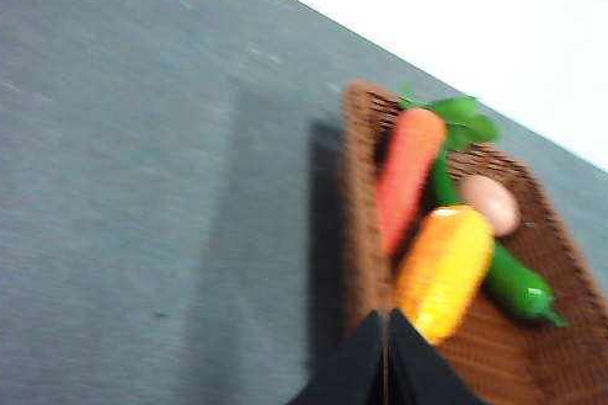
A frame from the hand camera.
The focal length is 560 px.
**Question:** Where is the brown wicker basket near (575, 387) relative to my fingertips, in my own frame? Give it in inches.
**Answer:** The three-part move needed to put the fingertips on the brown wicker basket near (575, 387) is 4.5 inches right, 6.4 inches down and 6.9 inches forward.

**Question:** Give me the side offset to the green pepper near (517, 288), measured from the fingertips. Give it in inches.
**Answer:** Seen from the wrist camera, the green pepper near (517, 288) is offset from the fingertips by 3.5 inches right.

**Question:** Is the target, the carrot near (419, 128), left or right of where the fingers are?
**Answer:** Relative to the gripper, the carrot near (419, 128) is on the right.

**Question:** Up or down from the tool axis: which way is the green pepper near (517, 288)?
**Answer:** In the gripper's own frame, the vertical direction toward the green pepper near (517, 288) is down.

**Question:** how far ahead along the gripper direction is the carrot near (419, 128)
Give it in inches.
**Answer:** The remaining forward travel before the fingers are even with the carrot near (419, 128) is 11.6 inches.

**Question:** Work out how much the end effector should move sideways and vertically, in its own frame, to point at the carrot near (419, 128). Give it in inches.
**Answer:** In the gripper's frame, pointing the fingers straight at the carrot near (419, 128) calls for a shift of 0.9 inches right and 1.2 inches down.

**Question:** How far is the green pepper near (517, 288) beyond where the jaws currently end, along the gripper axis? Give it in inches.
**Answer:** The approach-axis offset between the TCP and the green pepper near (517, 288) is 9.0 inches.

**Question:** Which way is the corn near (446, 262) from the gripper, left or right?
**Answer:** To grasp the corn near (446, 262), the jaws have to slide right.

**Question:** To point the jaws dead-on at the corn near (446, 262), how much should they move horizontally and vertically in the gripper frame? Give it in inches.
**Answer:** To center the corn near (446, 262) on the tool axis, the gripper moves 1.3 inches right and 3.1 inches down.

